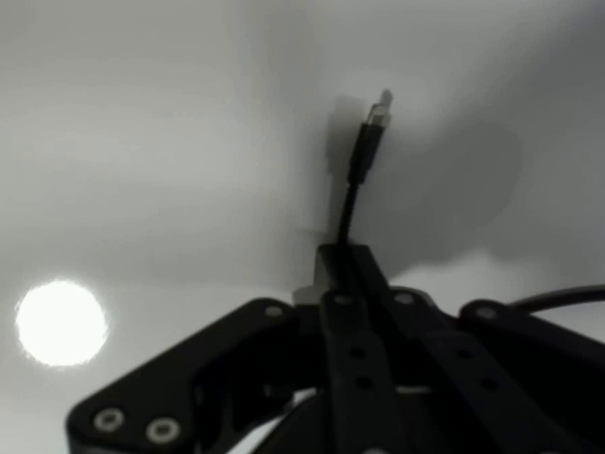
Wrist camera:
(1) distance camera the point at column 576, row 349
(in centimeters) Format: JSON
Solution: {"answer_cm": 11.1}
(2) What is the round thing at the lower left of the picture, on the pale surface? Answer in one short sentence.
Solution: It is a bright white spot of light, likely a reflection.
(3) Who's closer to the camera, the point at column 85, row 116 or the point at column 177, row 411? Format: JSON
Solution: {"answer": "point at column 177, row 411"}
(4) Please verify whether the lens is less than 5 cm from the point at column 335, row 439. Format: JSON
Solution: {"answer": false}
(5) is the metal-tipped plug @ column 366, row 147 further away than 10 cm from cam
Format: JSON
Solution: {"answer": true}
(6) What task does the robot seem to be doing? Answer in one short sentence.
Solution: The gripper is holding a cable by its end, perhaps to plug it in.
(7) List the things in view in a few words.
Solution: black gripper, black cable with plug, pale surface, bright light spot
